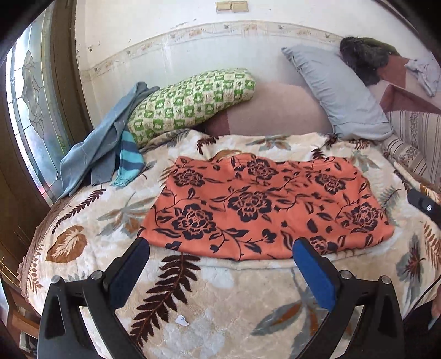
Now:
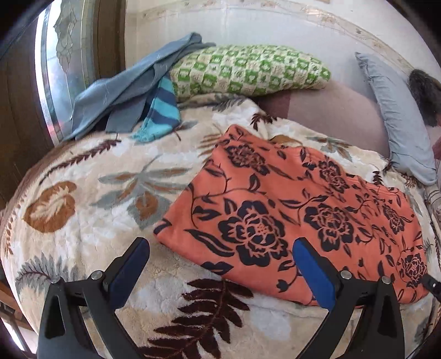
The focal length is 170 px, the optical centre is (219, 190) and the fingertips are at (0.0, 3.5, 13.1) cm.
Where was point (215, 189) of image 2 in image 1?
[168, 204]
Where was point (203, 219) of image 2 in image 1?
[163, 222]
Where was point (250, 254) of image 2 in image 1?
[191, 234]
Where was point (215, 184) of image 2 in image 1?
[168, 201]
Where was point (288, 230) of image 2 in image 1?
[215, 215]
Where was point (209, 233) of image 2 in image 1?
[166, 228]
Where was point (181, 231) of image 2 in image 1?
[151, 230]
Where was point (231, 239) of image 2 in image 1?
[179, 228]
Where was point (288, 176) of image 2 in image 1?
[220, 181]
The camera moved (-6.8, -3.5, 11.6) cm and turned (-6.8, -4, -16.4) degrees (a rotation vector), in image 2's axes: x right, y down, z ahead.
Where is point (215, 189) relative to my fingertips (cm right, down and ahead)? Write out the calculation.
Match in image 1: (168, 204)
Lens distortion: small
Without the rotation = (168, 204) rotated by (6.8, 4, 16.4) degrees = (181, 171)
Disparity in x = 181 - 215 = -34 px
Pixels from centre = 181 - 219 = -38 px
Depth = (focal length * move right - pixels from centre * move ahead) / disparity = (170 * (-6.8) - (-38) * 11.6) / (-34) = (-1156 - (-440.8)) / (-34) = -715.2 / (-34) = 21.0 cm
Right of the camera = (x - centre x) * depth / focal length = (215 - 219) * 21.0 / 170 = -0.5 cm
Down from the camera = (y - centre y) * depth / focal length = (189 - 190) * 21.0 / 170 = -0.1 cm
From the fingertips = (right, down, depth) - fingertips = (-0.5, -0.1, 21.0) - (0.0, 3.5, 13.1) = (-0.5, -3.6, 7.9) cm
If I closed now, would that point be between the fingertips? no
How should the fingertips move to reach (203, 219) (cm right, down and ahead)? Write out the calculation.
Match in image 1: (163, 222)
Lens distortion: small
Without the rotation = (163, 222) rotated by (6.8, 4, 16.4) degrees = (173, 186)
Disparity in y = 186 - 219 = -33 px
Pixels from centre = 186 - 190 = -4 px
Depth = (focal length * move down - pixels from centre * move ahead) / disparity = (170 * (-3.5) - (-4) * 11.6) / (-33) = (-595 - (-46.4)) / (-33) = -548.6 / (-33) = 16.6 cm
Right of the camera = (x - centre x) * depth / focal length = (203 - 219) * 16.6 / 170 = -1.6 cm
Down from the camera = (y - centre y) * depth / focal length = (219 - 190) * 16.6 / 170 = 2.8 cm
From the fingertips = (right, down, depth) - fingertips = (-1.6, 2.8, 16.6) - (0.0, 3.5, 13.1) = (-1.6, -0.7, 3.5) cm
If I closed now, would that point be between the fingertips? no
